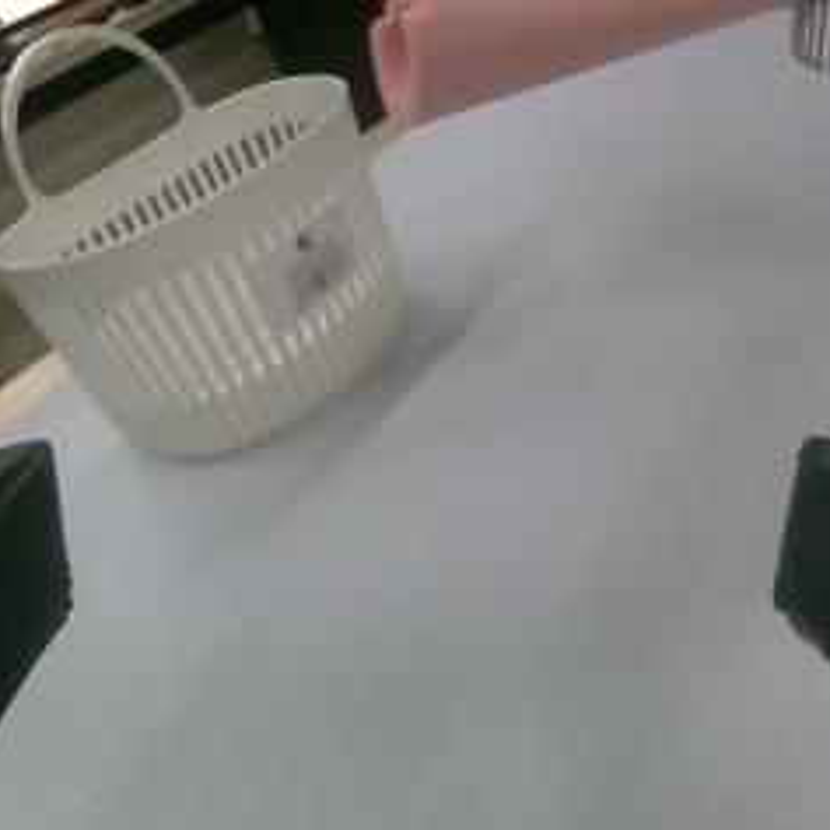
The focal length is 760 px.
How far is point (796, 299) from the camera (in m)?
0.265
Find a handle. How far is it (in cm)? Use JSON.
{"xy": [15, 78], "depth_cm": 29.8}
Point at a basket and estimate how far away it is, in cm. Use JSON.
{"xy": [197, 271], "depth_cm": 25.9}
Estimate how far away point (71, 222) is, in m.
0.324
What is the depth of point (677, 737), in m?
0.167
